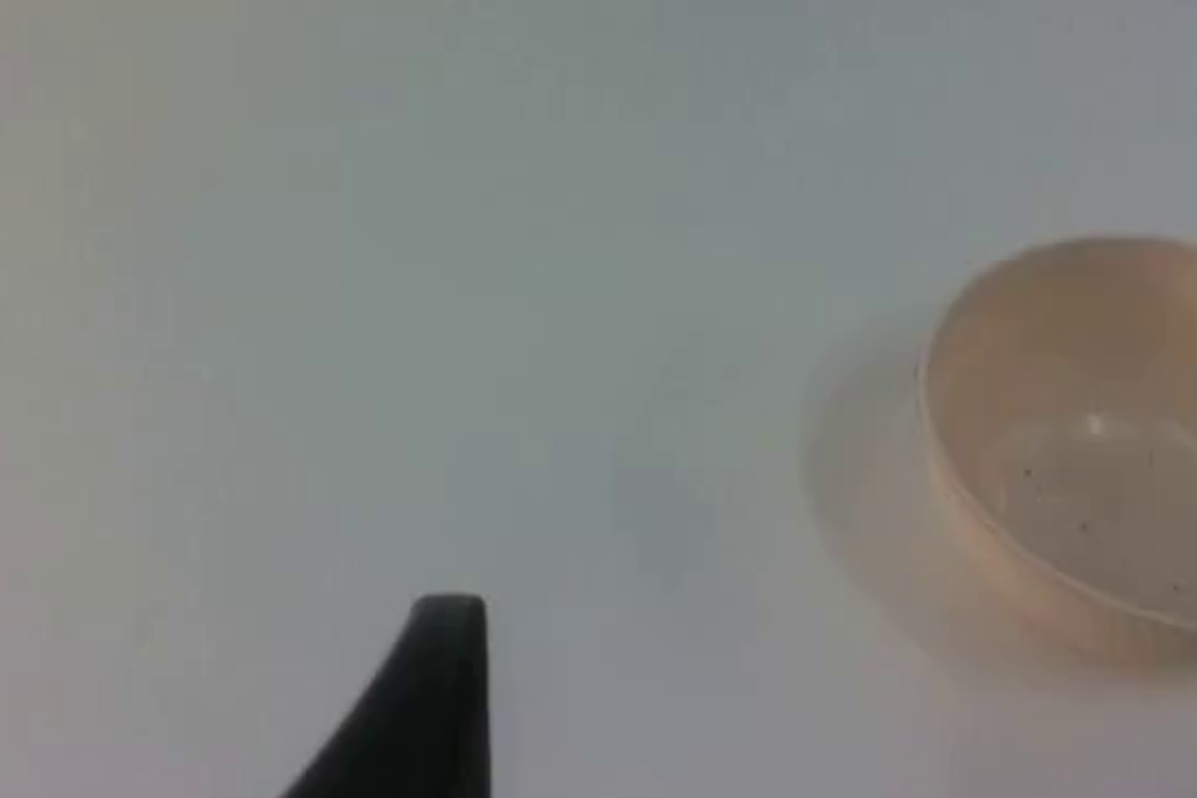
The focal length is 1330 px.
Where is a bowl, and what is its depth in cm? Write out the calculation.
Pixel: (1065, 365)
Edges: (1063, 243), (1063, 634)
Span in the image = 634 - 243 = 391 px
Physical span ≈ 12.8 cm
Depth = focal length × physical span / span in the image = 1330 × 12.8 / 391 = 43.5 cm
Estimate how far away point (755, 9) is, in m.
0.635
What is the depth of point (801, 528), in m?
0.449
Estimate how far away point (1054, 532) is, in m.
0.445
